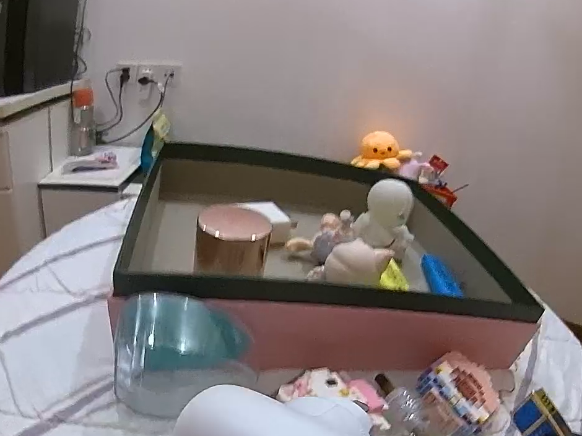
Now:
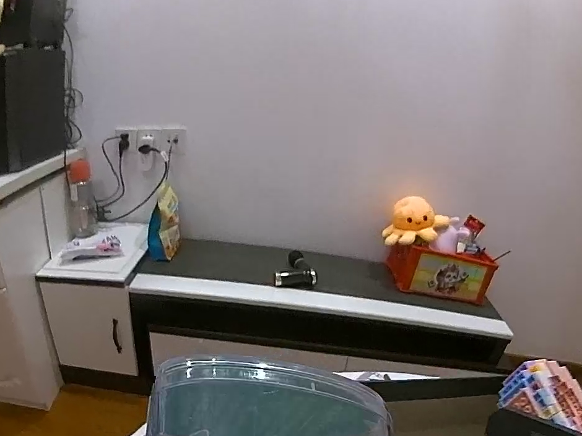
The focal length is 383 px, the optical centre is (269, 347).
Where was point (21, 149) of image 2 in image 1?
[35, 75]
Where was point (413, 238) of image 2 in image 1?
[378, 166]
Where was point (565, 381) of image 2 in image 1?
moved
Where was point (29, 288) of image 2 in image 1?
[31, 194]
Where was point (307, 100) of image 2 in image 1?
[291, 45]
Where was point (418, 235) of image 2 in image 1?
[382, 163]
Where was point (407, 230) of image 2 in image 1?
[372, 158]
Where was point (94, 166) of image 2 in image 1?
[96, 94]
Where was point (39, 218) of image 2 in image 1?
[46, 134]
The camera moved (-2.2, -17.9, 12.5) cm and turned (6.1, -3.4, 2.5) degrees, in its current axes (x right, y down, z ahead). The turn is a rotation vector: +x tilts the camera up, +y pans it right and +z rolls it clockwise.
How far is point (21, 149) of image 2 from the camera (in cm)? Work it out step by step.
In image 1: (35, 75)
Lens distortion: too large to triangulate
Depth by eye ≈ 80.2 cm
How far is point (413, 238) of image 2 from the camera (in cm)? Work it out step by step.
In image 1: (378, 166)
Lens distortion: too large to triangulate
Depth by eye ≈ 105.5 cm
